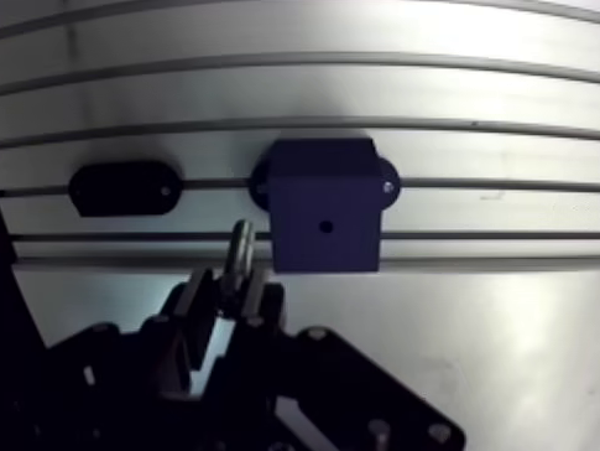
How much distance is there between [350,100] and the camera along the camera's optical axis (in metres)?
0.34

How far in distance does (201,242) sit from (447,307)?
233 mm

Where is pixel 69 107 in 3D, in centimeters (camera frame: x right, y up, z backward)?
(-19.0, 9.8, -35.1)

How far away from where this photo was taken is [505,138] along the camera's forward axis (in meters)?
0.35

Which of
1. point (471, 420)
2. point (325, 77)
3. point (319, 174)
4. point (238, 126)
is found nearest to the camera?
point (319, 174)

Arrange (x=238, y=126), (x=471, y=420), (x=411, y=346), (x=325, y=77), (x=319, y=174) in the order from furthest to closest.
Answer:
(x=471, y=420) → (x=411, y=346) → (x=238, y=126) → (x=325, y=77) → (x=319, y=174)

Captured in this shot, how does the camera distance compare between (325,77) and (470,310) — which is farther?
(470,310)

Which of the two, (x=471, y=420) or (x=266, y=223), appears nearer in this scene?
(x=266, y=223)

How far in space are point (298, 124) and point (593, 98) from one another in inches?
9.59

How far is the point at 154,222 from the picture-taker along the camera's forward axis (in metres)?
0.40

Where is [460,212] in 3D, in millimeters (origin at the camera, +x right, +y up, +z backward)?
(135, 11, -384)

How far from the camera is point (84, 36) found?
1.052 feet

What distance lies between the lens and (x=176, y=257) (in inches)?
16.58

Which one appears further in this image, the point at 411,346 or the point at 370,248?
the point at 411,346

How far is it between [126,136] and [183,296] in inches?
10.04

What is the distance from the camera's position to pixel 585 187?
1.209ft

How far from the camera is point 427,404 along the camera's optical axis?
9.8 cm

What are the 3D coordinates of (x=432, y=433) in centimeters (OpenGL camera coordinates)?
(2.7, -4.2, -8.8)

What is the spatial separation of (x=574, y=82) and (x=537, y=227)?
135 mm

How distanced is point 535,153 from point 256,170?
228 millimetres

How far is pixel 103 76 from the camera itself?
341mm

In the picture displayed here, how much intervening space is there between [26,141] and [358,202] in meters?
0.30

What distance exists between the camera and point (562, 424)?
51.5 cm
